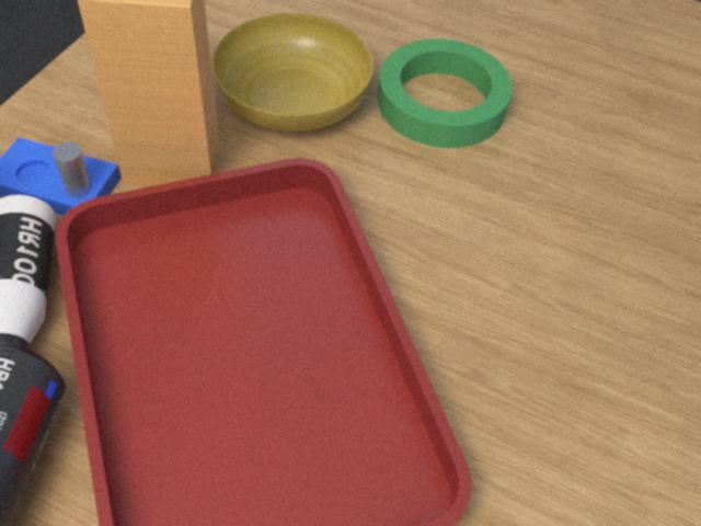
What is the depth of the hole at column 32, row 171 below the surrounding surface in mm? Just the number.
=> 5
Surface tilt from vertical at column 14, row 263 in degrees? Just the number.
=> 73
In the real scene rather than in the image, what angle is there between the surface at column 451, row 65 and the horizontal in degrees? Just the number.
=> 90
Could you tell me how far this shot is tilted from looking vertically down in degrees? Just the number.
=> 38
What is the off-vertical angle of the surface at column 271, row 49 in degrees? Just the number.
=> 52
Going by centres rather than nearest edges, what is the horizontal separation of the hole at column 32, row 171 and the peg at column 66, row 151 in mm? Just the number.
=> 39
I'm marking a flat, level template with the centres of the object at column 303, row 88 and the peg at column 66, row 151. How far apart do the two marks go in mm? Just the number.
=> 195
